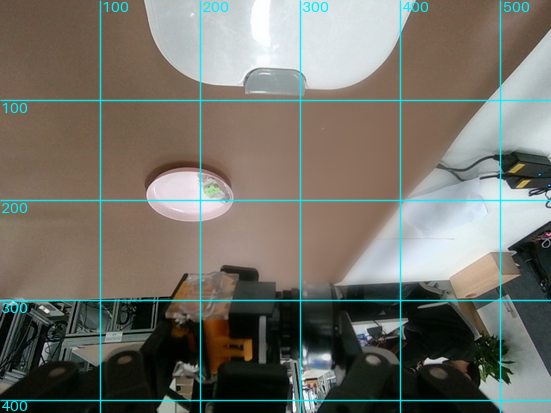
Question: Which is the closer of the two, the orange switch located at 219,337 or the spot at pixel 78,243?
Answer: The orange switch located at 219,337

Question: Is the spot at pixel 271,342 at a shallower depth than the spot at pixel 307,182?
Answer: Yes

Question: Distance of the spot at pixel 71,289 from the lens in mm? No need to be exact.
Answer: 1076 millimeters

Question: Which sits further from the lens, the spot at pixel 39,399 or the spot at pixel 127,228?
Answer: The spot at pixel 127,228

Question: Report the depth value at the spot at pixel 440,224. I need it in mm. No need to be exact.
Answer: 972 millimeters

